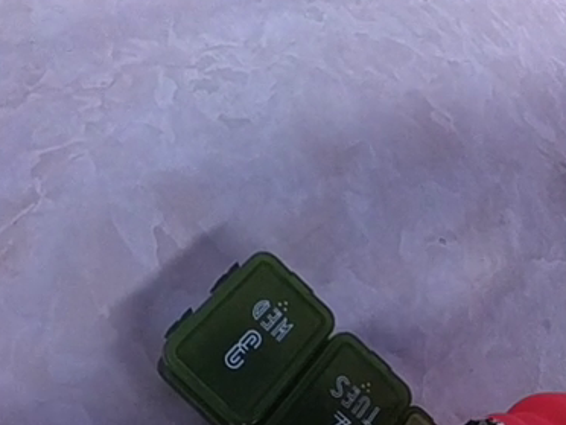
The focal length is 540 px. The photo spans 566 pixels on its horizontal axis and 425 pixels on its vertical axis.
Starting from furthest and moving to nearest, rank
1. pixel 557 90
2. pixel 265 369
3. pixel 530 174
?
pixel 557 90 → pixel 530 174 → pixel 265 369

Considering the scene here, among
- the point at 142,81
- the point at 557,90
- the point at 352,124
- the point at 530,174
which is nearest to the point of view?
the point at 142,81

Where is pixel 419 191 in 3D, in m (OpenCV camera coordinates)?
(0.054, -0.009, 0.211)

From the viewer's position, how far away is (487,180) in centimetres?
23.3

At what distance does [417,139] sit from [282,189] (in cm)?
7.5

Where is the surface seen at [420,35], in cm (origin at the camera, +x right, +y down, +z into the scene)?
(7.1, -9.5, 26.9)

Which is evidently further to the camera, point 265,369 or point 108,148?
point 108,148

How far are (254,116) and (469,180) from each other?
0.100 metres

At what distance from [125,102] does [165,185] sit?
0.112ft

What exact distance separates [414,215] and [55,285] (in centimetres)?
13.2

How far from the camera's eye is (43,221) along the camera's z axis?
0.482 ft

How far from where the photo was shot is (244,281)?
13.3 centimetres

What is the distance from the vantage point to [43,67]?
170mm

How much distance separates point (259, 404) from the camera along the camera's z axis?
120 mm

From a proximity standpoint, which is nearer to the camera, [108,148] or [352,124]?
[108,148]

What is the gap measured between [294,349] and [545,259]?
0.151 m

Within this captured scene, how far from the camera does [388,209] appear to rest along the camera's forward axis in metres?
0.200

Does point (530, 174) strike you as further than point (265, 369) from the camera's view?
Yes

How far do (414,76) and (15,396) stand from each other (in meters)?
0.214

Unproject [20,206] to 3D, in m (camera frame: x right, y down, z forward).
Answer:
(-0.077, -0.003, 0.146)

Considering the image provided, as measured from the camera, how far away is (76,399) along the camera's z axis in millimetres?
127

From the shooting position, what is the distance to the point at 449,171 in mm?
225

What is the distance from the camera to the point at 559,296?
218 millimetres
